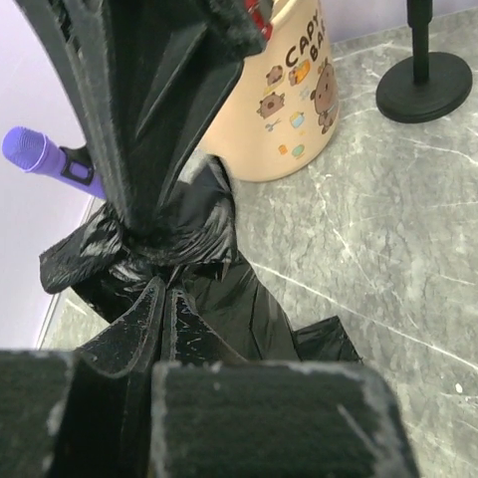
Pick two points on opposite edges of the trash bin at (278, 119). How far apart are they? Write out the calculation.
Real size ≈ 21.5 cm
Opposite edges: (244, 179), (325, 27)
Size in the image = sqrt((325 - 244)^2 + (179 - 27)^2) = 172 px
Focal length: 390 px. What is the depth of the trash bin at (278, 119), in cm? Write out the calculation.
Depth = focal length * real size / size in the image = 390 * 21.5 / 172 = 48.8 cm
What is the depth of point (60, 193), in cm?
72.4
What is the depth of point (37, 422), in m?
0.03
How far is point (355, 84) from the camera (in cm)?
57.9
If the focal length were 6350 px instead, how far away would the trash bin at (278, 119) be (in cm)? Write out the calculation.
Depth = focal length * real size / size in the image = 6350 * 21.5 / 172 = 793.8 cm
